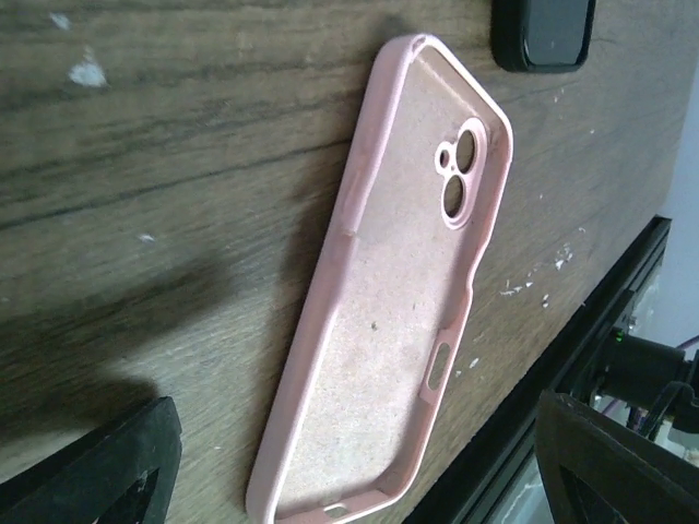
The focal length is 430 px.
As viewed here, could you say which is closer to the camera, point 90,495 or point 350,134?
point 90,495

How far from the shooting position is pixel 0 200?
6.8 cm

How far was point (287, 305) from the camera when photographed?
0.117 meters

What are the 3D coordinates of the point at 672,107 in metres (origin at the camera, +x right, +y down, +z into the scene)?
(0.331, -0.164, 0.439)

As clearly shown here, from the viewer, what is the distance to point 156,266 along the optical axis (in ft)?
0.289

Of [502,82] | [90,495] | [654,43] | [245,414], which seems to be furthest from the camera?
[654,43]

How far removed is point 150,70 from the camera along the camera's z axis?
0.079 metres

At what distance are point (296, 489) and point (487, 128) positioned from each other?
0.145m

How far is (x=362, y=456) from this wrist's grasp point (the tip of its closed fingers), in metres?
0.069

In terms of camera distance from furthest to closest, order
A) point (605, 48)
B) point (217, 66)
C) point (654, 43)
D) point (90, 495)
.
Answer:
point (654, 43) → point (605, 48) → point (217, 66) → point (90, 495)

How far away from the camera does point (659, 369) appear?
36.9 cm

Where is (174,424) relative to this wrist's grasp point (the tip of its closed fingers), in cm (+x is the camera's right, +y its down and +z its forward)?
(-4.0, 0.0, -0.2)

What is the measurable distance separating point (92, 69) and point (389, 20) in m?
0.081

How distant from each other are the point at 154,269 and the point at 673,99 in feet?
1.737

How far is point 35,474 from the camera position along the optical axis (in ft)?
0.199

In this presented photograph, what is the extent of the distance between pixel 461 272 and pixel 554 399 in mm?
87

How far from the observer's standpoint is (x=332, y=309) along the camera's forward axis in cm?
11.7

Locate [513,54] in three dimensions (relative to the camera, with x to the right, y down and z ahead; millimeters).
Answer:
(60, -79, 158)

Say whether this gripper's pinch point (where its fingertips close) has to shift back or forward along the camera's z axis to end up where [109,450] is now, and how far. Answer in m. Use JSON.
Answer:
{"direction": "back", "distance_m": 0.026}

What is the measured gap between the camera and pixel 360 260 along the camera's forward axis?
0.426 feet

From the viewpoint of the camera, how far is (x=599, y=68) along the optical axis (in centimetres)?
25.5

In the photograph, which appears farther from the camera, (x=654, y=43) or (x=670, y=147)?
(x=670, y=147)

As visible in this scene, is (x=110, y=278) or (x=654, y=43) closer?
(x=110, y=278)

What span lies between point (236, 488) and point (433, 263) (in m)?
0.098

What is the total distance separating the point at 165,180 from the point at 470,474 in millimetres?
254

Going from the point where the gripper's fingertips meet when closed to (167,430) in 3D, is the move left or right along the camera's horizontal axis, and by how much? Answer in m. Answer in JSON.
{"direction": "left", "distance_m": 0.040}

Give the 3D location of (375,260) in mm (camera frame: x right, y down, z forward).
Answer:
(7, -2, 135)
